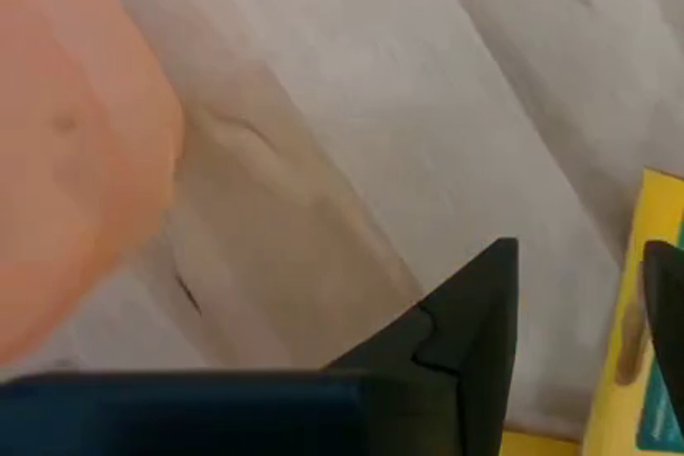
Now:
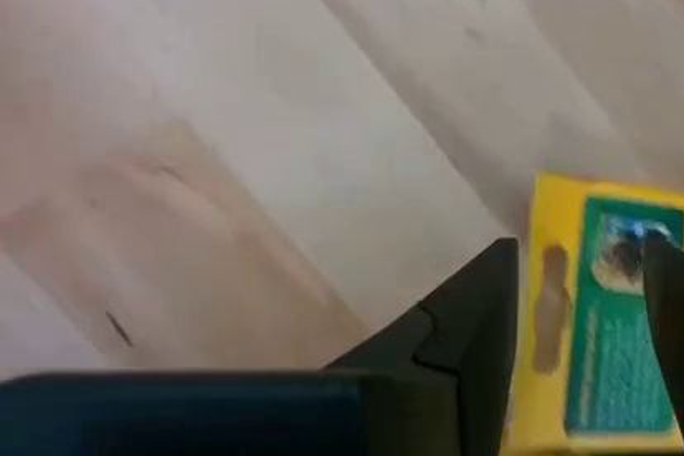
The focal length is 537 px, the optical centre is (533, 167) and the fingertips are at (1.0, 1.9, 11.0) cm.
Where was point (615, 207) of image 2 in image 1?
out of view
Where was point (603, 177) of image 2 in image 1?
out of view
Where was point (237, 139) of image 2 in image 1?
[320, 93]
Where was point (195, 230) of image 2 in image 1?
[271, 191]
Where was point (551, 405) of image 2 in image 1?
[627, 417]
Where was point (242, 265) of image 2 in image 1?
[317, 233]
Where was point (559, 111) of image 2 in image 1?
[665, 99]
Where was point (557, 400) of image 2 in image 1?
[634, 412]
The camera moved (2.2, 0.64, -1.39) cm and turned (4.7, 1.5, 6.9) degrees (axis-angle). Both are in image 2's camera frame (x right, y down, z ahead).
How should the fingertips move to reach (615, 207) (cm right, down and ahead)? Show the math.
Same point in image 1: out of view, so can't triangulate
Estimated depth ≈ 14.1 cm
Right of the camera = (x − centre x) × depth / focal length = (615 − 533) × 14.1 / 537 = 2.2 cm
Down from the camera = (y − centre y) × depth / focal length = (207 − 167) × 14.1 / 537 = 1.1 cm
Offset = (right, down, depth) − fingertips = (2.2, 1.1, 14.1) − (1.0, 1.9, 11.0) = (1.2, -0.8, 3.1) cm
Would the fingertips close on that exact spot? no
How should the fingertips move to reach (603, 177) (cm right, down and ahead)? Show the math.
Same point in image 1: out of view, so can't triangulate
Estimated depth ≈ 16.0 cm
Right of the camera = (x − centre x) × depth / focal length = (603 − 533) × 16.0 / 537 = 2.1 cm
Down from the camera = (y − centre y) × depth / focal length = (177 − 167) × 16.0 / 537 = 0.3 cm
Offset = (right, down, depth) − fingertips = (2.1, 0.3, 16.0) − (1.0, 1.9, 11.0) = (1.1, -1.6, 5.0) cm
Would the fingertips close on that exact spot? no
